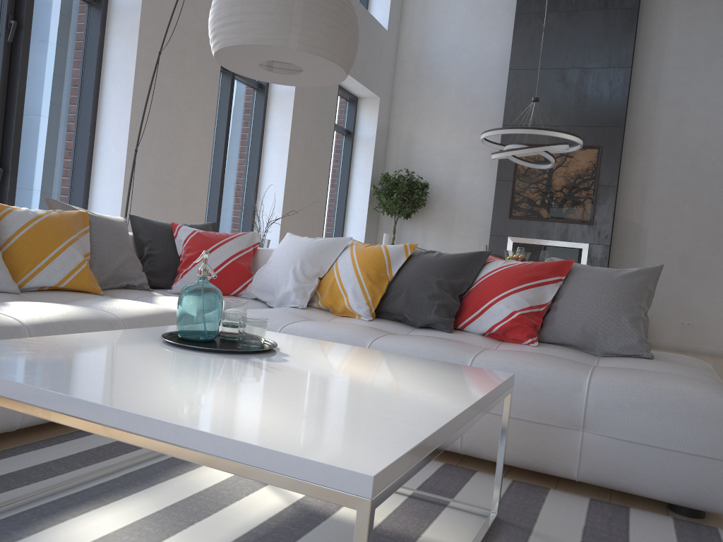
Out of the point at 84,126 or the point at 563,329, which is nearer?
the point at 563,329

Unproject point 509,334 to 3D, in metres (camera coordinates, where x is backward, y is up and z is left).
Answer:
(-2.80, -0.29, -0.66)

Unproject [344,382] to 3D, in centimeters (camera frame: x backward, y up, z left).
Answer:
(-147, -26, 4)

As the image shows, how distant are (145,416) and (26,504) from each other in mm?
858

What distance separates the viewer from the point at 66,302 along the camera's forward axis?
8.65 feet

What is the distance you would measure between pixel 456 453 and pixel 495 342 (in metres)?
0.55

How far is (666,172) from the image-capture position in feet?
25.6

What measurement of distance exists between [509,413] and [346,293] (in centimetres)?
143

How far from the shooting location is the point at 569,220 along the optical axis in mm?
7925

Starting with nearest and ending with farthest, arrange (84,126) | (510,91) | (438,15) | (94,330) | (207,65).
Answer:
(94,330), (84,126), (207,65), (510,91), (438,15)

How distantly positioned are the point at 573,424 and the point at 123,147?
12.8 ft

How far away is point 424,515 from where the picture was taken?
1823 mm

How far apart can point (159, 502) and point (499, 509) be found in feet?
3.31

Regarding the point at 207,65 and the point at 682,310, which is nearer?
the point at 207,65

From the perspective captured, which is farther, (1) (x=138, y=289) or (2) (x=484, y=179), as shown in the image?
(2) (x=484, y=179)

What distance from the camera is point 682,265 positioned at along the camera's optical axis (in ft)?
25.3

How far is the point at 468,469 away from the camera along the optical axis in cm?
229

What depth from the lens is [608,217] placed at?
7.76m

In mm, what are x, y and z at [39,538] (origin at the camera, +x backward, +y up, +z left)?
(-1449, -619, 745)

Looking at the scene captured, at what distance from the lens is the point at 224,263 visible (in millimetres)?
3507

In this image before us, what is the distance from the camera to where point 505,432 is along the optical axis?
6.05 feet

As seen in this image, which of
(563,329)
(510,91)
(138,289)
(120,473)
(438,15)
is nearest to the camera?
(120,473)

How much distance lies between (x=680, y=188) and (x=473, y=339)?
6.17 m
